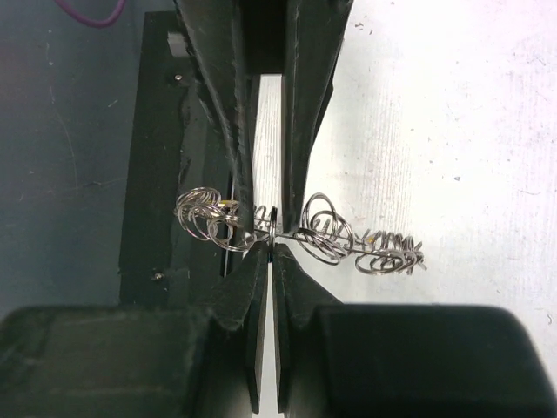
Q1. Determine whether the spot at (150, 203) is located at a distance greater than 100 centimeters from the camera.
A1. no

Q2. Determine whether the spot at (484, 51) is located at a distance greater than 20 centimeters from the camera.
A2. yes

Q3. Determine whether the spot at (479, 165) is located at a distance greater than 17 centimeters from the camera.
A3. yes

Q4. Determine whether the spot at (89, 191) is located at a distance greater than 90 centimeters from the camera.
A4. no

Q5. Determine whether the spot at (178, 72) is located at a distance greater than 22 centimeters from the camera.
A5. yes

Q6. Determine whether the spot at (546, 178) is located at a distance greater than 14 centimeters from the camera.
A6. yes

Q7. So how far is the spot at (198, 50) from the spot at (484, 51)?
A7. 36.6 centimeters

